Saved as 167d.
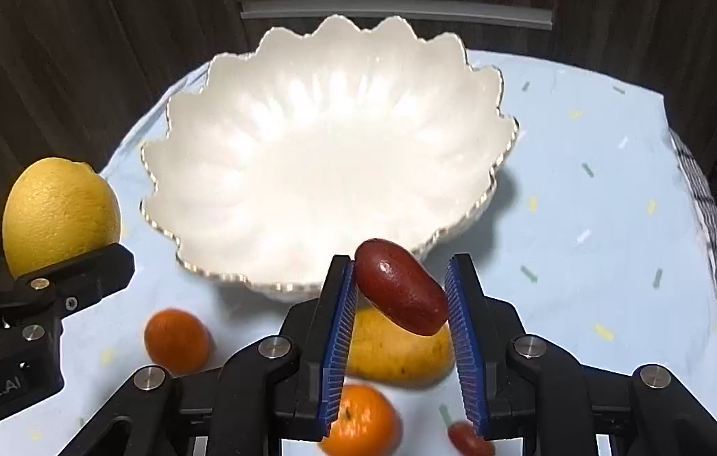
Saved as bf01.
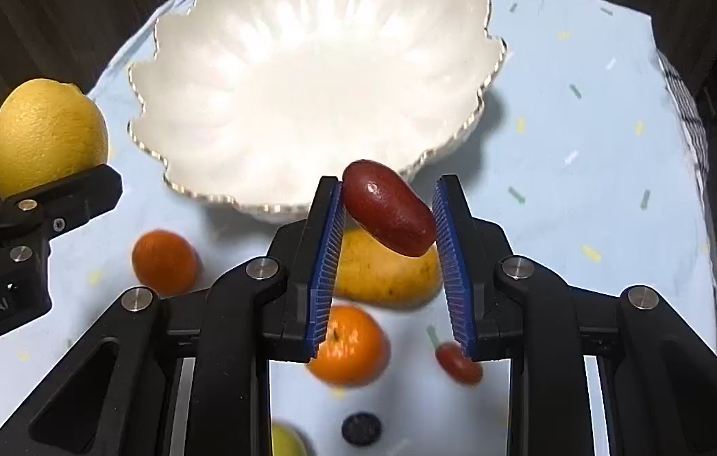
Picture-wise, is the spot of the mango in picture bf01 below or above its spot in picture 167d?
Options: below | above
above
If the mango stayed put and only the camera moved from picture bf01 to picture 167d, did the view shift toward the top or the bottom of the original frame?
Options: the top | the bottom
the top
